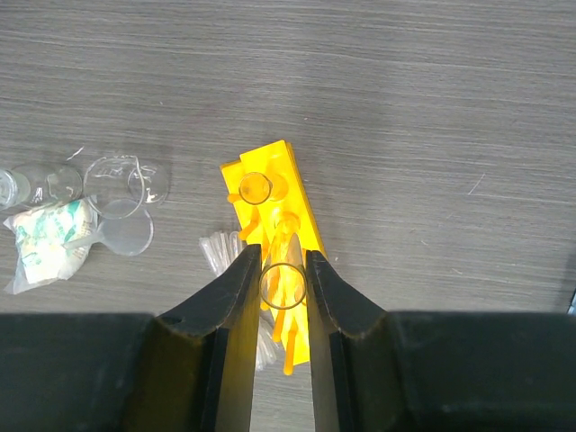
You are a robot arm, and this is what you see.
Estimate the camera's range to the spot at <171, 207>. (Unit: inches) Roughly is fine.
15 in
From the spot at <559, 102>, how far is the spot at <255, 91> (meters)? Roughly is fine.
0.31 m
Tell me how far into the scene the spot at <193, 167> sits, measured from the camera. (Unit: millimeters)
379 mm
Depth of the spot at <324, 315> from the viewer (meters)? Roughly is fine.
0.08 m
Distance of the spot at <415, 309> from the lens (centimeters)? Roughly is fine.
39 cm
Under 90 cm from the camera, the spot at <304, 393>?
yes
